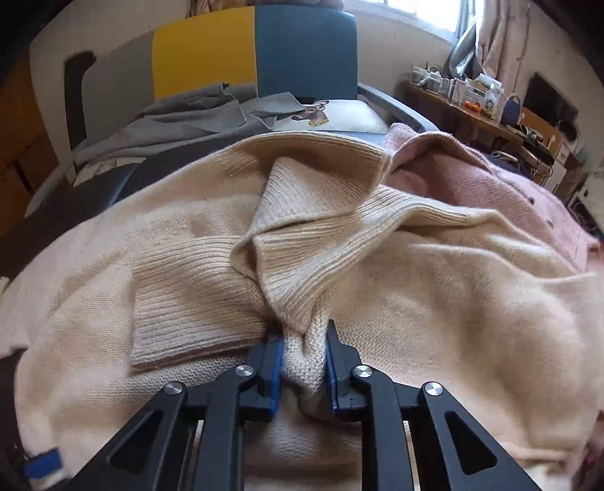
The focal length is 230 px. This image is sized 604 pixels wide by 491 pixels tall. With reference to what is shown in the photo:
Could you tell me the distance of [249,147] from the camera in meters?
0.180

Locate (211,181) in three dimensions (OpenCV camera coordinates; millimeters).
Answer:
(-80, -75, 189)

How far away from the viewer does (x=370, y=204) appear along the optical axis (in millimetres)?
141

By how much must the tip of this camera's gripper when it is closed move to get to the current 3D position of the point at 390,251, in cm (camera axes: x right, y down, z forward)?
(5.4, -4.5, 0.8)

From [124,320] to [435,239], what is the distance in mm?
215

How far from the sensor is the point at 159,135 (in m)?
0.491

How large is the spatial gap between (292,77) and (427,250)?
816mm

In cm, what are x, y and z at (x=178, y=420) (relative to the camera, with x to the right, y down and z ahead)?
(-3.7, 4.7, 5.1)

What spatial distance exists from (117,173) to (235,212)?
0.302m

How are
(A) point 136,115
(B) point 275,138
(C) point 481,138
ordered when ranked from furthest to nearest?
(C) point 481,138 > (A) point 136,115 > (B) point 275,138

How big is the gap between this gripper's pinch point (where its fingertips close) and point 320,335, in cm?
3.2

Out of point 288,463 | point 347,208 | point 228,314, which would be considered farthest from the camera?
point 347,208

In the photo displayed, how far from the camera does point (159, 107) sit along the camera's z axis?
528 millimetres

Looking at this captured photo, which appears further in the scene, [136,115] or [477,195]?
[136,115]

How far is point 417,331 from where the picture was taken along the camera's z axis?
112 millimetres

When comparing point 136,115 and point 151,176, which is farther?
point 136,115

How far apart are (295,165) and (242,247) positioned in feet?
0.254

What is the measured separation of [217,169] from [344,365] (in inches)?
7.35

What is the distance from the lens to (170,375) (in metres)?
0.092

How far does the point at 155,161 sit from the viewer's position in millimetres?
284

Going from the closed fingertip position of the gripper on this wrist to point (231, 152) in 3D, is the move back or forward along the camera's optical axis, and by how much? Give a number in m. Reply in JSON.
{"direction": "forward", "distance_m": 0.056}

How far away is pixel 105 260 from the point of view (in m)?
0.144

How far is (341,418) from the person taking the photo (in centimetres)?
6.4

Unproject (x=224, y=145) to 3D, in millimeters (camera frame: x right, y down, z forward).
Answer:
(-111, -172, 294)

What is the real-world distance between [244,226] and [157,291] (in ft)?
0.248

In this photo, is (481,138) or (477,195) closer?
(477,195)

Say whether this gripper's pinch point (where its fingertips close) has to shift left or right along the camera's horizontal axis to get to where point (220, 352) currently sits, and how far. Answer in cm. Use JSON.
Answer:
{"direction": "left", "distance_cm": 4.0}
